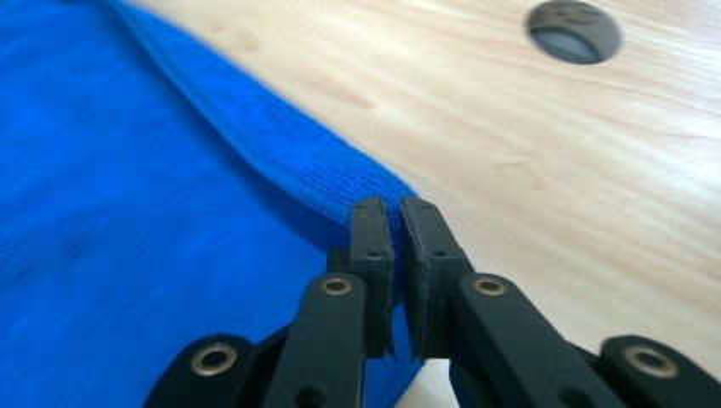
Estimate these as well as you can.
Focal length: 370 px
[request] Depth of the point at (327, 102) from the viewer in cm? Round it. Digits only.
[reply] 18
[request] Which has the lower depth value, the point at (551, 58) or the point at (551, 266)?
[reply] point at (551, 266)
[request] Depth reading at the point at (346, 70) in cm? Round it. Digits only.
[reply] 19
[request] If I'm looking through this camera, how far away is the point at (388, 99) in cm? Round it. Digits only.
[reply] 18
